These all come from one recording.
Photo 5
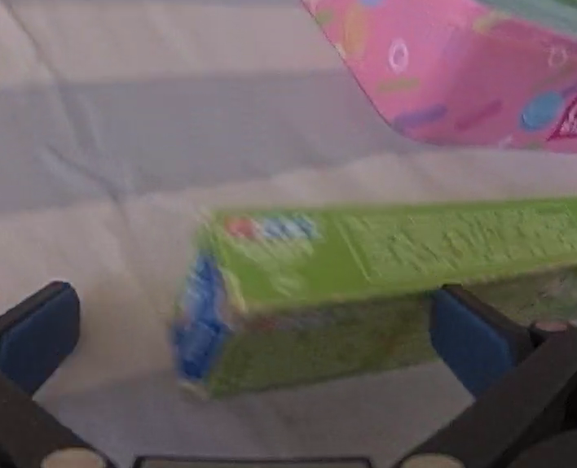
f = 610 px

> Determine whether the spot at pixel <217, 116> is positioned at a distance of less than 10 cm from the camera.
No
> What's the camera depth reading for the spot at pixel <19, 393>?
About 7.6 cm
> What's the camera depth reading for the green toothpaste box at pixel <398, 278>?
About 14.0 cm
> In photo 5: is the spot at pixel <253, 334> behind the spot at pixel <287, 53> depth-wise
No
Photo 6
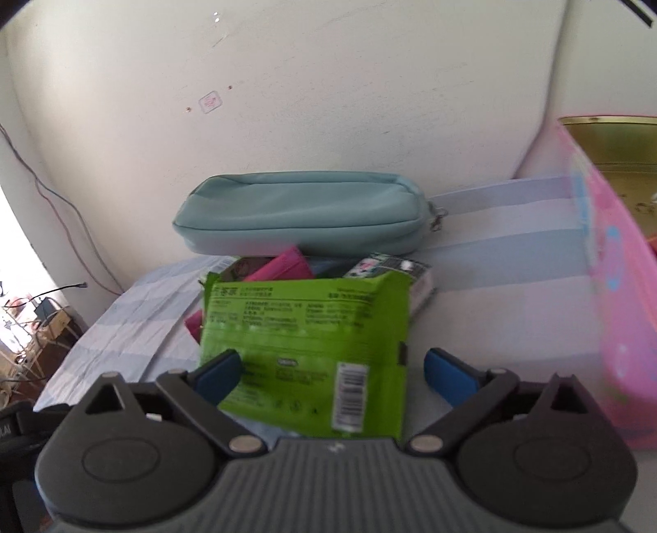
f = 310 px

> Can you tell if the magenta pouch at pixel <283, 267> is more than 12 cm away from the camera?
Yes
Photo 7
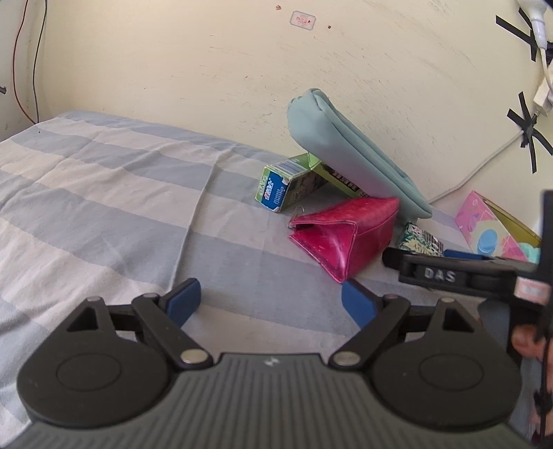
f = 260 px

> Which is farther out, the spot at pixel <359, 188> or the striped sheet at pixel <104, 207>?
The spot at pixel <359, 188>
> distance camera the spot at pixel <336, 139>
About 19.8 cm
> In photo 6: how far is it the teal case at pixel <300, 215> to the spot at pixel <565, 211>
About 22.1 cm
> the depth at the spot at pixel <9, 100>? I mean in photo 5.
About 19.1 cm
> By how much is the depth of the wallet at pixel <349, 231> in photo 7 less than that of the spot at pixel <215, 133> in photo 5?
4.3 cm
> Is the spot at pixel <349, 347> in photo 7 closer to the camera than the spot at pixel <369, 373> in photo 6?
Yes
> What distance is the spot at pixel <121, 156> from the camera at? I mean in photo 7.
About 25.8 cm
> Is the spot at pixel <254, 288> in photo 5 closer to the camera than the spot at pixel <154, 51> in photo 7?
Yes
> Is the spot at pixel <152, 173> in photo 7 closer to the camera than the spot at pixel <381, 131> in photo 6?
Yes
